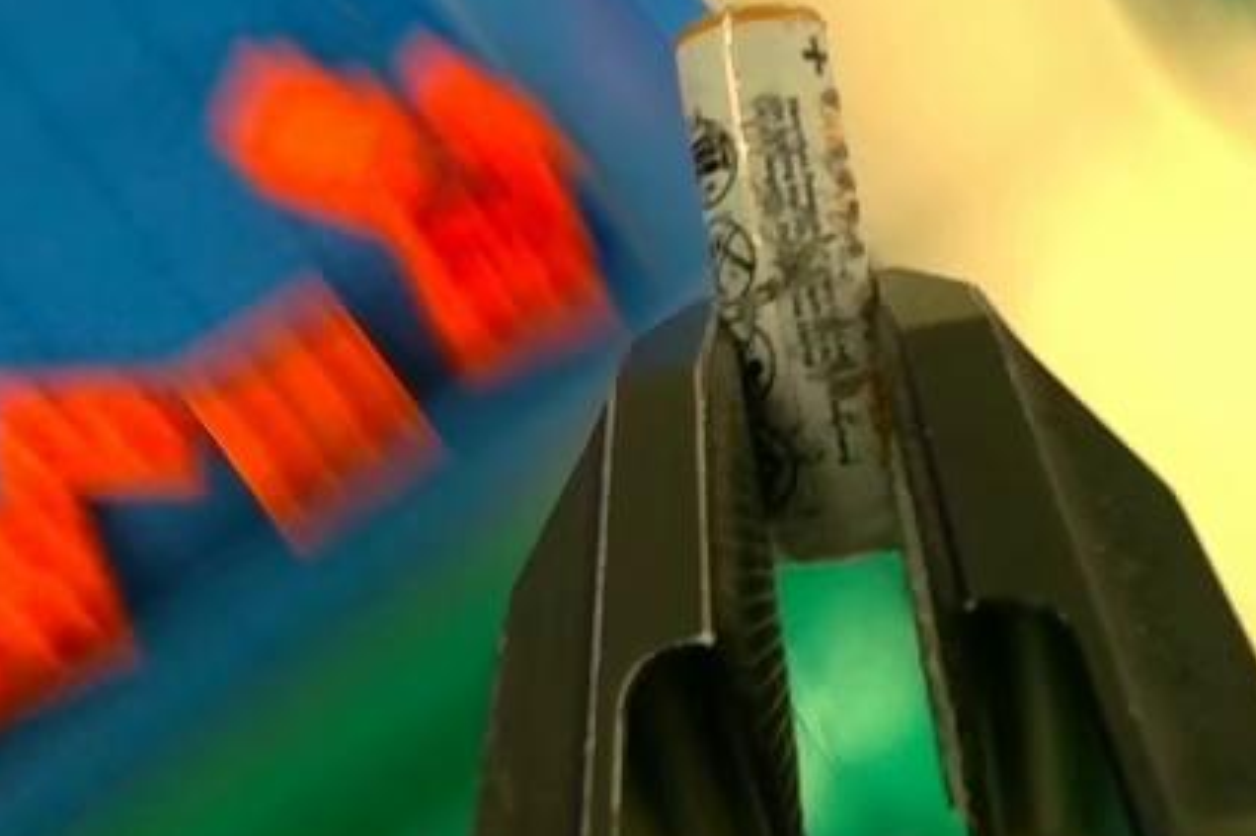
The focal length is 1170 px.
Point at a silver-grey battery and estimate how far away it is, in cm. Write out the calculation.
Location: (798, 300)
Edge pixels: (743, 10), (842, 555)
Size in the image = sqrt((842 - 743)^2 + (555 - 10)^2) = 554 px
True size ≈ 4.5 cm
Distance from the camera = focal length * true size / size in the image = 1170 * 4.5 / 554 = 9.5 cm
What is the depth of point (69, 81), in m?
0.208
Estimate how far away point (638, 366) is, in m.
0.085
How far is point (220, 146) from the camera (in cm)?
21.2
